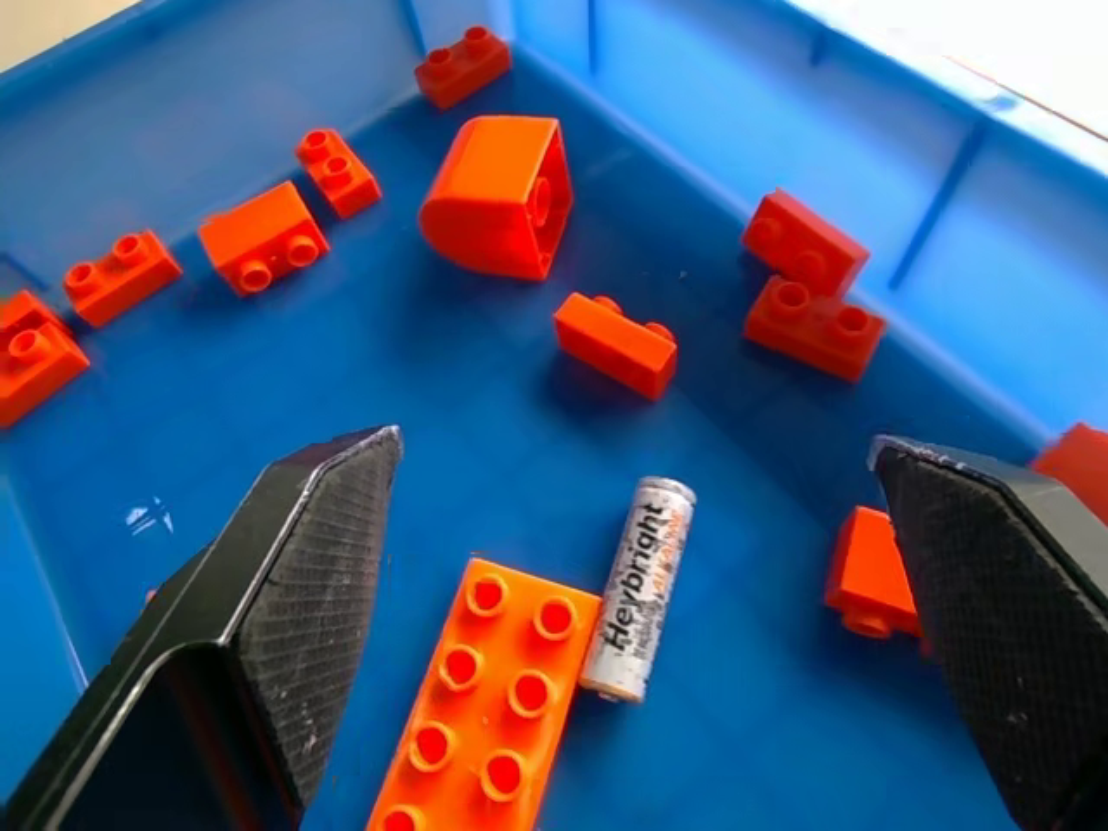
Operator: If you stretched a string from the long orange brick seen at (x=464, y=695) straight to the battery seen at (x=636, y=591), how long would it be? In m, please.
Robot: I get 0.041 metres.
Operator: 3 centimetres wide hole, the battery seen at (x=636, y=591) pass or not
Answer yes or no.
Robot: yes
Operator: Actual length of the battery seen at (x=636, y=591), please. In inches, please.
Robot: Maybe 1.9 inches.
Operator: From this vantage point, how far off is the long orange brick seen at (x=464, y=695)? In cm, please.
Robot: That's 14.0 centimetres.
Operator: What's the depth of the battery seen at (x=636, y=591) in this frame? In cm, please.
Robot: About 14.5 centimetres from the camera.
